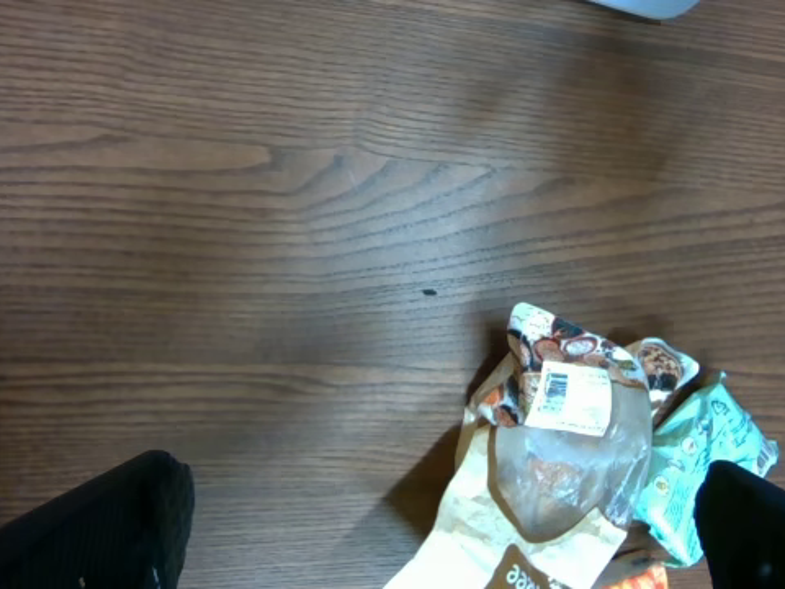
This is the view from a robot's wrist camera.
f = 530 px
(1) Determine whether the teal packet near (708,432) is within 66 cm of the end-effector fingertips.
Solution: Yep.
